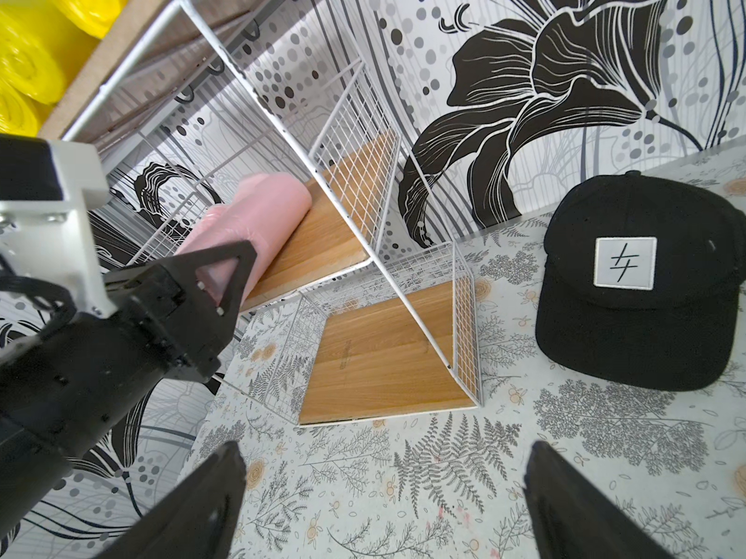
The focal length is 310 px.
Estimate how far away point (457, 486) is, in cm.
33.7
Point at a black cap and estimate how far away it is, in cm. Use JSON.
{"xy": [651, 247], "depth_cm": 30.6}
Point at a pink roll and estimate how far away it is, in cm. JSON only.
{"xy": [263, 216], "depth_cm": 29.8}
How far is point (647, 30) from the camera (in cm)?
36.9
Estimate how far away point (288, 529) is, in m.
0.411
